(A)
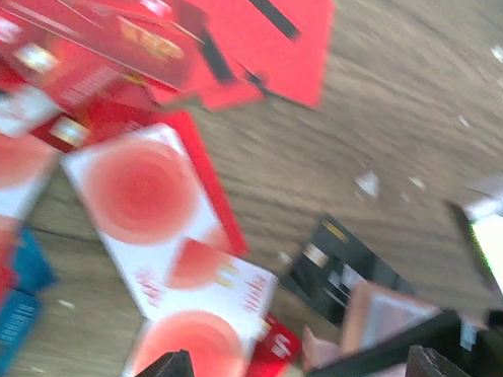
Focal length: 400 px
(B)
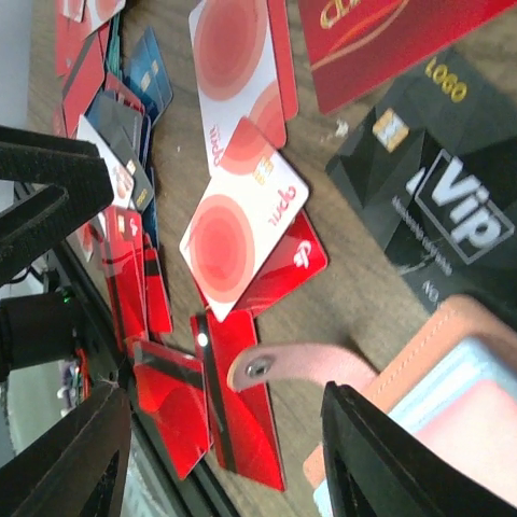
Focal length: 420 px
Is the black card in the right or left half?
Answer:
Right
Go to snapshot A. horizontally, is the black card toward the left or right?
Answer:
Right
